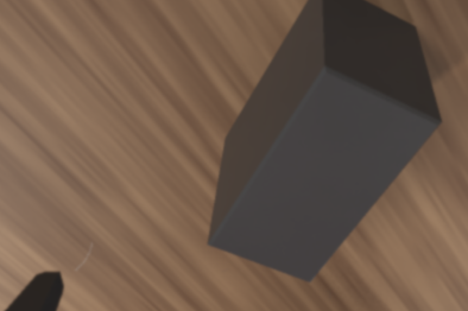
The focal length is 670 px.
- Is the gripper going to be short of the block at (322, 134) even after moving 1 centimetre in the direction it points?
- yes
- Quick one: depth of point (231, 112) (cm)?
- about 22.3 centimetres
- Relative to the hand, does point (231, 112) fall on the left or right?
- left
